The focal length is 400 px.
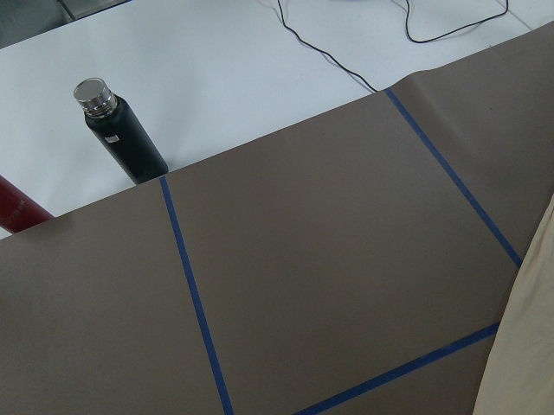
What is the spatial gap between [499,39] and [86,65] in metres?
0.935

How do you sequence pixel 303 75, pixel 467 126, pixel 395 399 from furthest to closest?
pixel 303 75 > pixel 467 126 > pixel 395 399

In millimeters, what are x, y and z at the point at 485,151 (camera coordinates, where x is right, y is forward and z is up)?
(306, 593, 86)

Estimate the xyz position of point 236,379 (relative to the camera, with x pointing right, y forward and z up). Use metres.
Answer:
(-0.049, 0.484, -0.205)

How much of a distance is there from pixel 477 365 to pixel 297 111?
553mm

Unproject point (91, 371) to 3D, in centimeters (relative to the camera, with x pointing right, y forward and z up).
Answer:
(-23.6, 51.0, -20.6)

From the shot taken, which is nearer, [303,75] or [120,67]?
[303,75]

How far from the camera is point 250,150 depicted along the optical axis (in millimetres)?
650

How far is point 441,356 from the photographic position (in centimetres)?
46.8

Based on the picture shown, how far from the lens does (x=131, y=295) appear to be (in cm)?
55.4

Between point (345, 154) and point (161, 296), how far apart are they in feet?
1.122

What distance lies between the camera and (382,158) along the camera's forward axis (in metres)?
0.611

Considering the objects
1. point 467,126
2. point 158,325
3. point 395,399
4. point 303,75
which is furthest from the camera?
point 303,75

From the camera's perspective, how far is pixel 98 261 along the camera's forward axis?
0.586 m

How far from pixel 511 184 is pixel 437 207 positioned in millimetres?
110

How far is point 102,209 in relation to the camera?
629mm

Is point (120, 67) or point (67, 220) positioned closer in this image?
point (67, 220)

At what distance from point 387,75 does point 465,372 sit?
59.8 cm

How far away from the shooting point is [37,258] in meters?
0.601

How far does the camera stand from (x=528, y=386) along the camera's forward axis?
44.1 centimetres

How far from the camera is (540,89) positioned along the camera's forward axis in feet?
2.085

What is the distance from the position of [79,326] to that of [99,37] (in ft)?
2.551

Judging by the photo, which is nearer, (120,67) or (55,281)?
(55,281)
